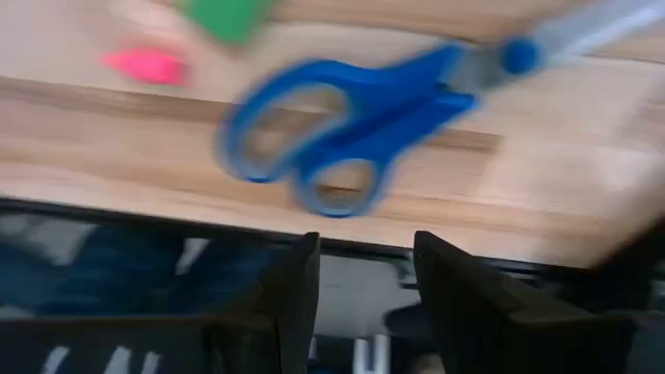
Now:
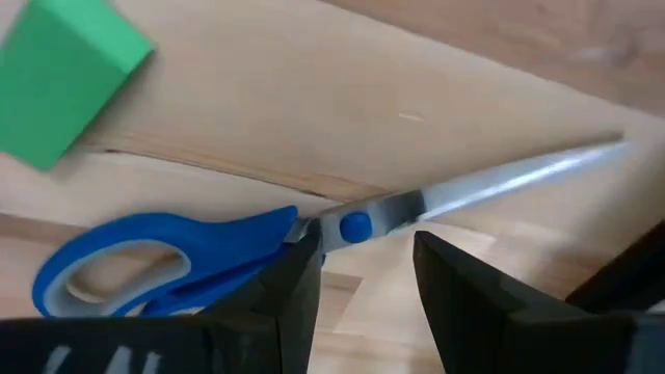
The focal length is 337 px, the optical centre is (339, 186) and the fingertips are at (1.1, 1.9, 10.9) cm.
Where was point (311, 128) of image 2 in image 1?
out of view
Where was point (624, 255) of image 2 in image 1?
out of view
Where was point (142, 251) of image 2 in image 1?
[310, 102]
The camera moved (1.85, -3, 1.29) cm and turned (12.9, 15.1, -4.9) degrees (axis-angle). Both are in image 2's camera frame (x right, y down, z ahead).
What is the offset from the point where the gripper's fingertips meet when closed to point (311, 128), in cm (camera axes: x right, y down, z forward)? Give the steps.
Match in image 1: out of view, so can't triangulate
Depth: about 9.0 cm
Right of the camera = (x - centre x) * depth / focal length = (311 - 339) * 9.0 / 337 = -0.7 cm
Down from the camera = (y - centre y) * depth / focal length = (128 - 186) * 9.0 / 337 = -1.5 cm
Offset = (right, down, depth) - fingertips = (-0.7, -1.5, 9.0) - (1.1, 1.9, 10.9) = (-1.8, -3.4, -1.9) cm
Would the fingertips close on that exact spot? no
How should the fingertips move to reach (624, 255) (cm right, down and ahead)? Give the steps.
Match in image 1: out of view, so can't triangulate
Depth: about 12.3 cm
Right of the camera: about 10.6 cm
Down from the camera: about 2.5 cm
Offset = (right, down, depth) - fingertips = (10.6, 2.5, 12.3) - (1.1, 1.9, 10.9) = (9.5, 0.6, 1.4) cm
Would the fingertips close on that exact spot? no
